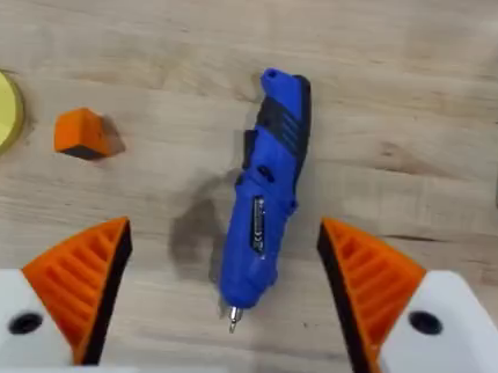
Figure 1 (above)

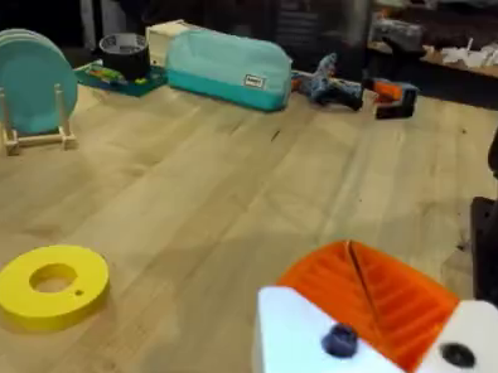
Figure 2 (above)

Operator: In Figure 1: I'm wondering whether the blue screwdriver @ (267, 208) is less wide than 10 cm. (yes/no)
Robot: Yes.
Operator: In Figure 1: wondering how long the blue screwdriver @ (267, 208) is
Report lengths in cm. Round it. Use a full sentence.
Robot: The estimate for the length of the blue screwdriver @ (267, 208) is 20 cm.
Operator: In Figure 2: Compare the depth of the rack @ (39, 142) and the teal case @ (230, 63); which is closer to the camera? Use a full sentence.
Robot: Looking at the rack @ (39, 142) and the teal case @ (230, 63), what sits nearer the lens is the rack.
